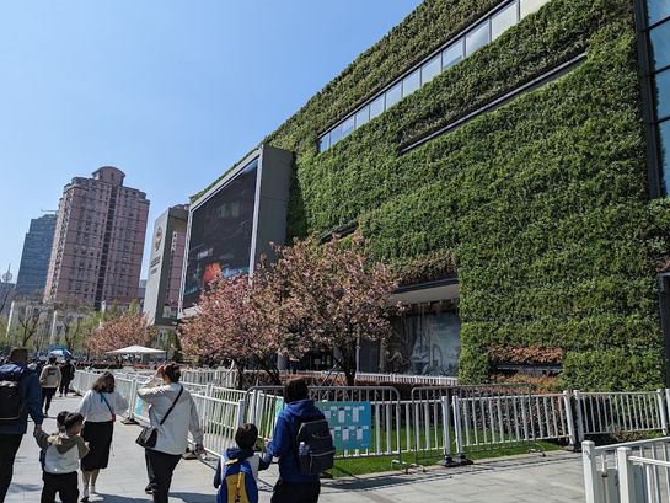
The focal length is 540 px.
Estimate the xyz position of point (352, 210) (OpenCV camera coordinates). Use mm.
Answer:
(857, -2007, 26696)

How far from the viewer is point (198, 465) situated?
30.3ft

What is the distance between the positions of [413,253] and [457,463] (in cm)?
1277

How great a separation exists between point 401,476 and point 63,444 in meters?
5.00

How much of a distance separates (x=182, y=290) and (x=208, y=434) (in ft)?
119

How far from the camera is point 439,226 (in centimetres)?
2034

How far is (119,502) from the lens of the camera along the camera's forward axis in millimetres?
6957

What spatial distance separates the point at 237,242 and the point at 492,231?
69.3 feet

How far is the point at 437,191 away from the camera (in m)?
20.7

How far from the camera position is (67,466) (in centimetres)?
578

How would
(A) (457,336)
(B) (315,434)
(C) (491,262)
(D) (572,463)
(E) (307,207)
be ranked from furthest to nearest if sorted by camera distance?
(E) (307,207) → (A) (457,336) → (C) (491,262) → (D) (572,463) → (B) (315,434)

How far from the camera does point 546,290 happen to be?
51.5 feet

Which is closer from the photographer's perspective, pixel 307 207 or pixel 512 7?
pixel 512 7

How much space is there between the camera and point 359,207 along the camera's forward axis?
26150 millimetres

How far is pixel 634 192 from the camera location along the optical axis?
1378cm

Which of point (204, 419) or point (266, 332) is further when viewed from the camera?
point (266, 332)

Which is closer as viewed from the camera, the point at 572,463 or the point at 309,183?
the point at 572,463

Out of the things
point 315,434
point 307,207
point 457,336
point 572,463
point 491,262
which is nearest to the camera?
point 315,434

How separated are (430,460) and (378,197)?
1623cm

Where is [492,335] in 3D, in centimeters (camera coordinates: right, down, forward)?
(506, 269, 1734)

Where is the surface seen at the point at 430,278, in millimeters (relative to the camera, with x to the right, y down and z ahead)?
(3661, 1028, 20584)

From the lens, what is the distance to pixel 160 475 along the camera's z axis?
19.1 feet

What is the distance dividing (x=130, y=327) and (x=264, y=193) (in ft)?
74.8
